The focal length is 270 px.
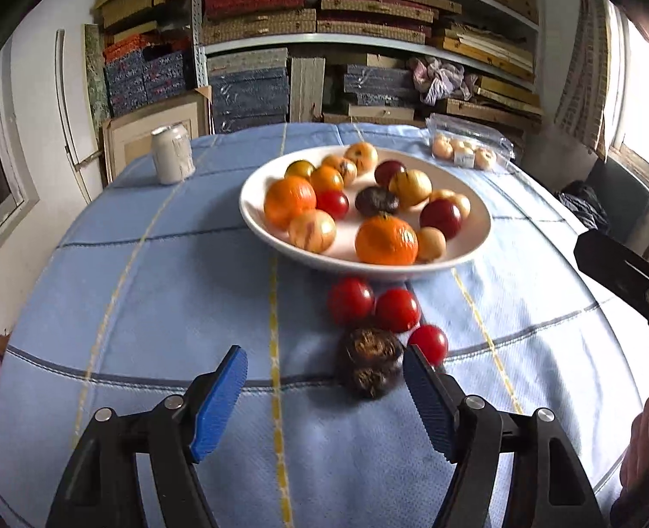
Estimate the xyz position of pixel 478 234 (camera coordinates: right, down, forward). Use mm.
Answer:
(143, -29, 217)

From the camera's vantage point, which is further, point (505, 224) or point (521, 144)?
point (521, 144)

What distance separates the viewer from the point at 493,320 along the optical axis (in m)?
0.183

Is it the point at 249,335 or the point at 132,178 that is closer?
the point at 249,335

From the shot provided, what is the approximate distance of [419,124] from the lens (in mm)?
1233

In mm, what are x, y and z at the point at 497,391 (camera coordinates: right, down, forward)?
(119, 86, 138)

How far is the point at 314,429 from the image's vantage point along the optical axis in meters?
0.128

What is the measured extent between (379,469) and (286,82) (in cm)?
140.7

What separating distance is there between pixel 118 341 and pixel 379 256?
0.215 m

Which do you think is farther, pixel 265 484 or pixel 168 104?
pixel 168 104

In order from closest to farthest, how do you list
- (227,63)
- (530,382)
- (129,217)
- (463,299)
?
(530,382) < (463,299) < (129,217) < (227,63)

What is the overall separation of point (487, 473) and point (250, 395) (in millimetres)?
136

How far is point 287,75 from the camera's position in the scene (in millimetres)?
1058

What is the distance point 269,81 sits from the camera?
1058 mm

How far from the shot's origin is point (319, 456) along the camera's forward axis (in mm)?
116

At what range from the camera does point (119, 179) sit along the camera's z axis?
15.05 inches

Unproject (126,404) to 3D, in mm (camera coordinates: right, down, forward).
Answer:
(-136, 93, 124)

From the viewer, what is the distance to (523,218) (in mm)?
306

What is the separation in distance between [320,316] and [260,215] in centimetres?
11.2

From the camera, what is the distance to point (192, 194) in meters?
0.325

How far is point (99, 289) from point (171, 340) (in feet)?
0.400

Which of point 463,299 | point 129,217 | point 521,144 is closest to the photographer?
point 463,299

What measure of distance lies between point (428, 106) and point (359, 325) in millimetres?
1423
